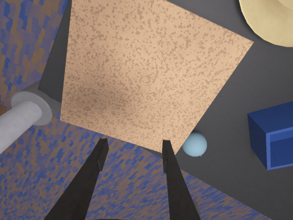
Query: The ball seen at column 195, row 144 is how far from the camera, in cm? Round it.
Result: That's 33 cm.
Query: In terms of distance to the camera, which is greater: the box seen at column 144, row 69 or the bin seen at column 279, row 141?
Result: The bin is further away.
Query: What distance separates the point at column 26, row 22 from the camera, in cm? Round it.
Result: 96 cm, roughly.
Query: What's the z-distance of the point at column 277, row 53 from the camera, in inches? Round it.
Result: About 11 in from the camera.
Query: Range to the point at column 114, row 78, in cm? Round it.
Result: It's roughly 21 cm from the lens.
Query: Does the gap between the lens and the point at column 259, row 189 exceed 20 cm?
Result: Yep
